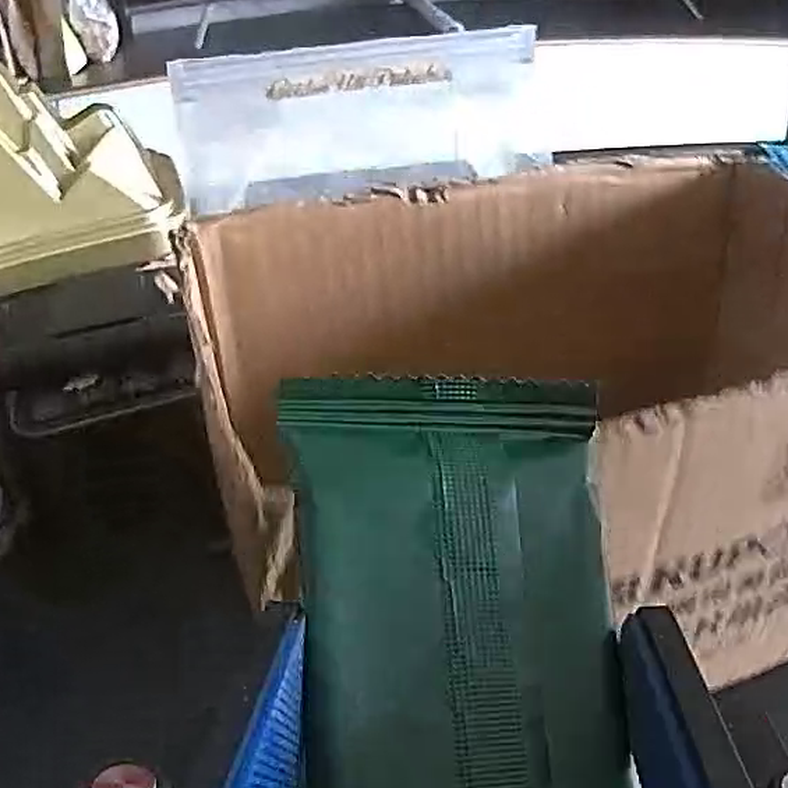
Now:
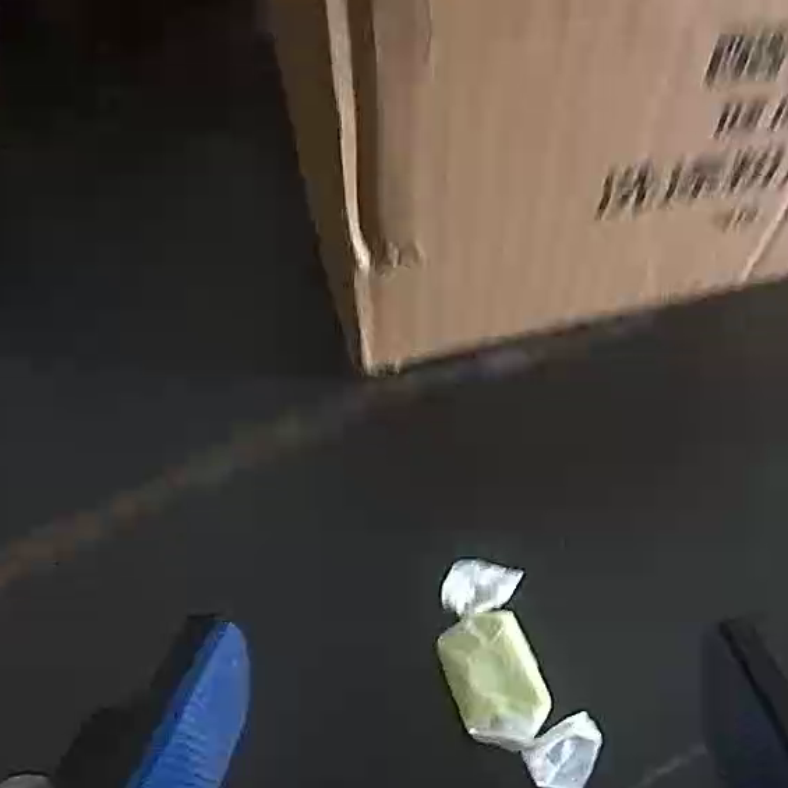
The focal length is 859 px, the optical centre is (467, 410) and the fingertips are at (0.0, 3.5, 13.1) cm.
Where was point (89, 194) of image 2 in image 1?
[115, 668]
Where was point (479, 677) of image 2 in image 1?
out of view
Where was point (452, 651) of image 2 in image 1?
out of view
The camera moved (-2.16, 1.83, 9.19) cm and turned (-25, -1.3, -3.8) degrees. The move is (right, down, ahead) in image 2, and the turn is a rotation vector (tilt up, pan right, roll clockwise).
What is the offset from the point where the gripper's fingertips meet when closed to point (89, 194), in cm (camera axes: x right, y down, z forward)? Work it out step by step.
Same point in image 1: (115, 668)
Lens distortion: too large to triangulate
Estimated depth ≈ 23.3 cm
Right of the camera ≈ -11.3 cm
Down from the camera ≈ -6.4 cm
Offset = (right, down, depth) - fingertips = (-11.3, -6.4, 23.3) - (0.0, 3.5, 13.1) = (-11.3, -9.9, 10.2) cm
Between the fingers? no
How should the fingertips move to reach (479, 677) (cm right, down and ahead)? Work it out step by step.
Same point in image 1: out of view, so can't triangulate
Estimated depth ≈ 16.3 cm
Right of the camera = (x - centre x) × depth / focal length = (479 - 467) × 16.3 / 859 = 0.2 cm
Down from the camera = (y - centre y) × depth / focal length = (677 - 410) × 16.3 / 859 = 5.1 cm
Offset = (right, down, depth) - fingertips = (0.2, 5.1, 16.3) - (0.0, 3.5, 13.1) = (0.2, 1.6, 3.2) cm
Between the fingers? no
